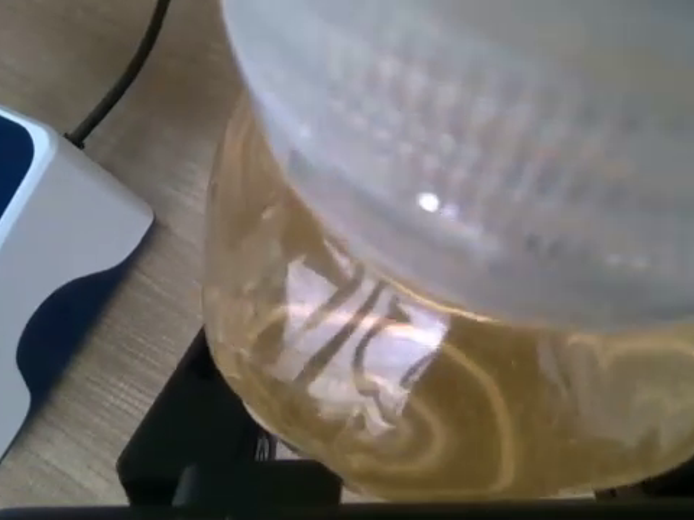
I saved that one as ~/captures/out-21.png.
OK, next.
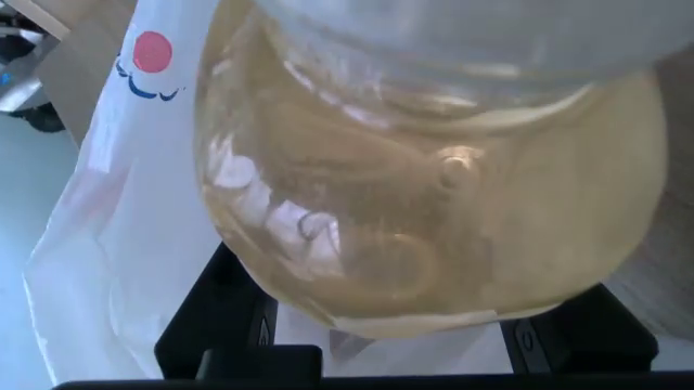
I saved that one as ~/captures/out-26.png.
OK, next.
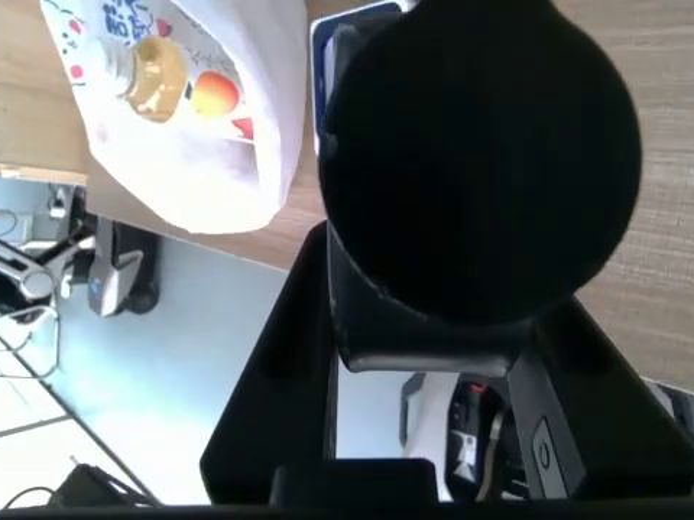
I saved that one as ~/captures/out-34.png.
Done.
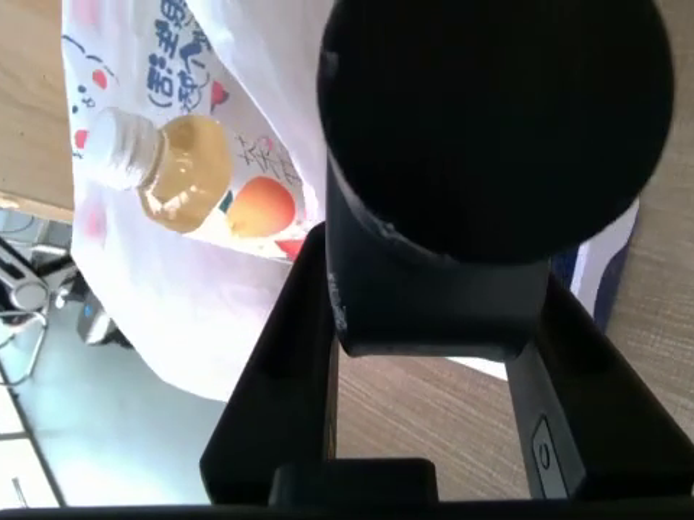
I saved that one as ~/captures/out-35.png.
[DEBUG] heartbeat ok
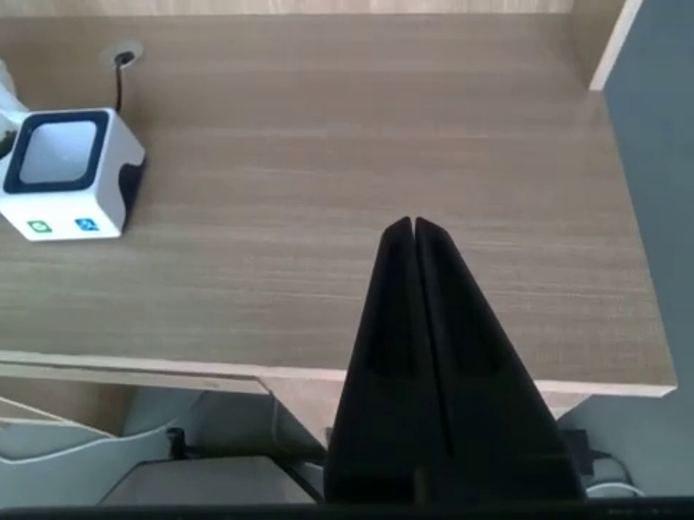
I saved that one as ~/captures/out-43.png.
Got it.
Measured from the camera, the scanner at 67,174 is 438 mm away.
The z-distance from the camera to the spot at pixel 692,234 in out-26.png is 191 mm.
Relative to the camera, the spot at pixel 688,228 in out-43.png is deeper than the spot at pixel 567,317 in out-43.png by 857 mm.
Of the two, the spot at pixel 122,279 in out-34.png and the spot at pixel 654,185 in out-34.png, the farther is the spot at pixel 122,279 in out-34.png.
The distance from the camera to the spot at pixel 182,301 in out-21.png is 186 mm.
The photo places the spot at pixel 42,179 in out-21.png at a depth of 134 mm.
